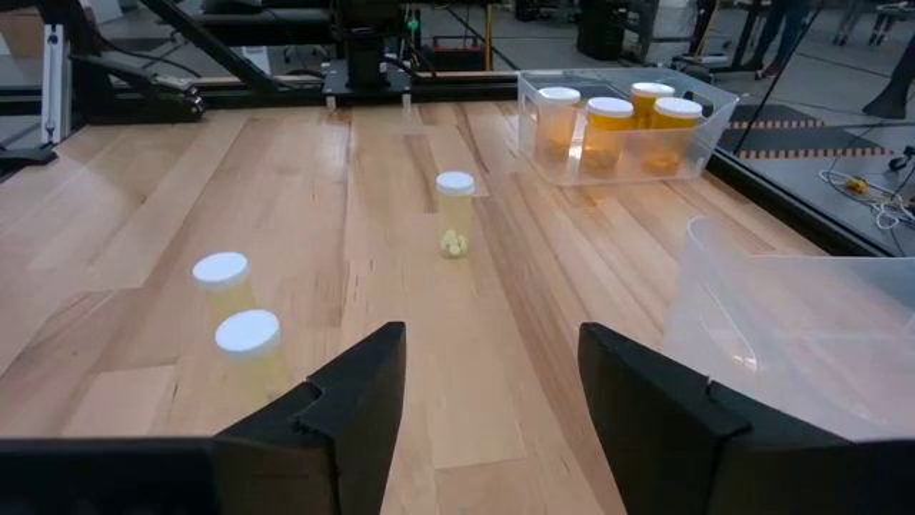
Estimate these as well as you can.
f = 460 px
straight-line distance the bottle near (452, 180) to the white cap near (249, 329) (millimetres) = 181
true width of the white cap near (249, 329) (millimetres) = 27
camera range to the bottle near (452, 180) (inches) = 13.2
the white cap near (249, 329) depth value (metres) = 0.205
